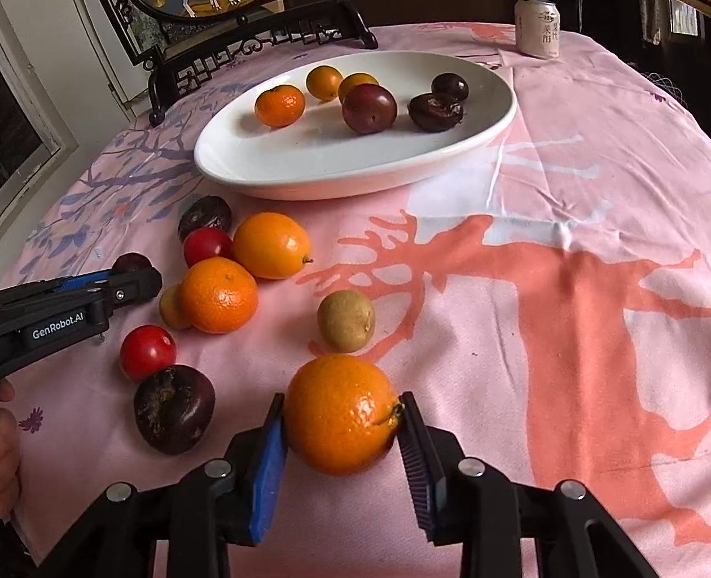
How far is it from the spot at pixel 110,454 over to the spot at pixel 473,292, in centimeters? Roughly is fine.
20cm
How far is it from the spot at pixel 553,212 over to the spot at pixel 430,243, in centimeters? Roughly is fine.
8cm
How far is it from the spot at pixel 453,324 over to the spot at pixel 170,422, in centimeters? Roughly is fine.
13cm
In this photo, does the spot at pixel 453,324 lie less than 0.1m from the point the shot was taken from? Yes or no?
No
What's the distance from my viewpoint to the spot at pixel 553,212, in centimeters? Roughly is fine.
17cm
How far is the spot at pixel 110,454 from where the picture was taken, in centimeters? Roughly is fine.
13cm
